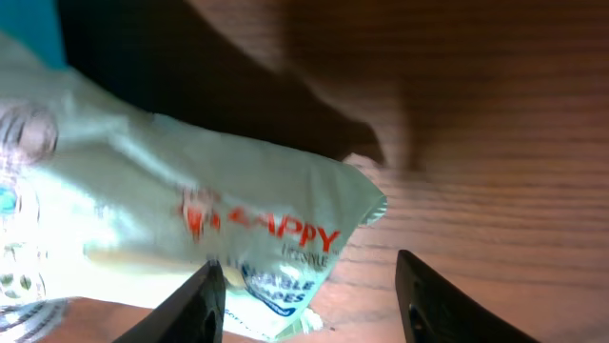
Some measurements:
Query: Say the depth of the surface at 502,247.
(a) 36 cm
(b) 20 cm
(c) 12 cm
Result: c
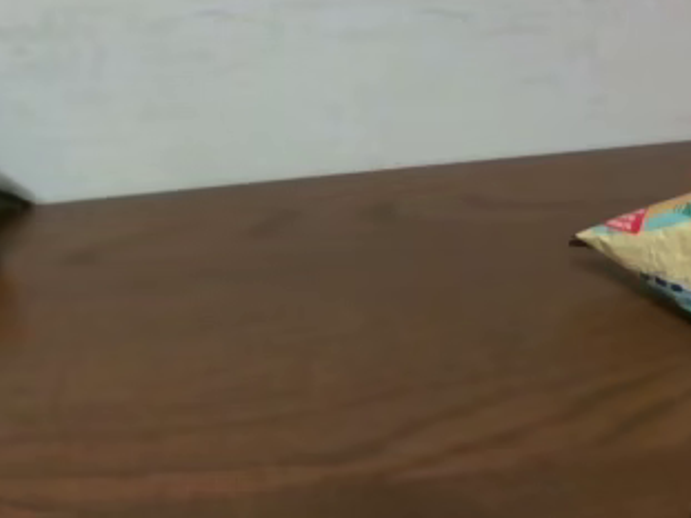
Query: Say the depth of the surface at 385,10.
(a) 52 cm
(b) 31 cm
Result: a
